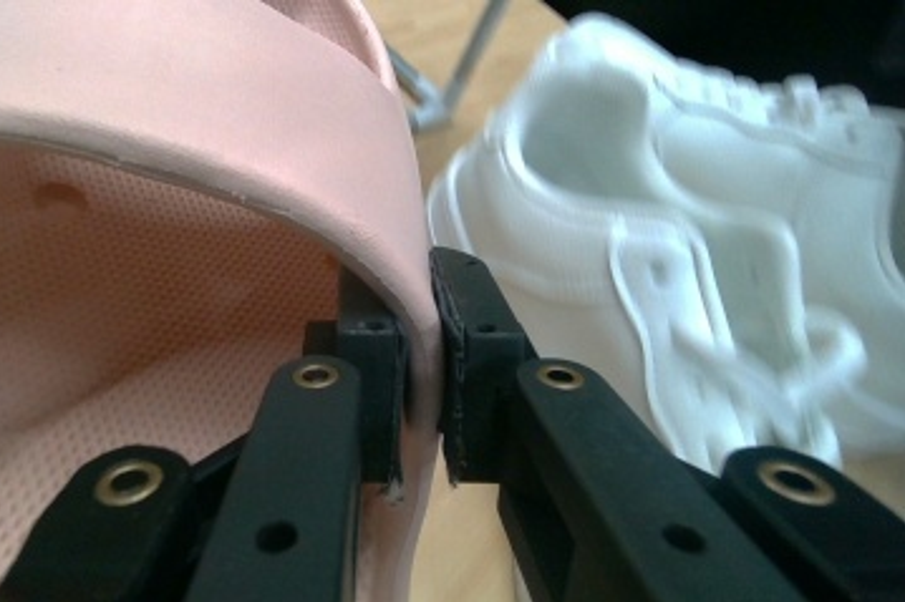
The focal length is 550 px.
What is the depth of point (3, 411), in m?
0.121
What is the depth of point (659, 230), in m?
0.144
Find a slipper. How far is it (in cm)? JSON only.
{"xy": [119, 159], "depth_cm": 7.2}
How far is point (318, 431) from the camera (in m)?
0.065
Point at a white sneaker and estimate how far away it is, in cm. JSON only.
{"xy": [553, 195], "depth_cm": 17.4}
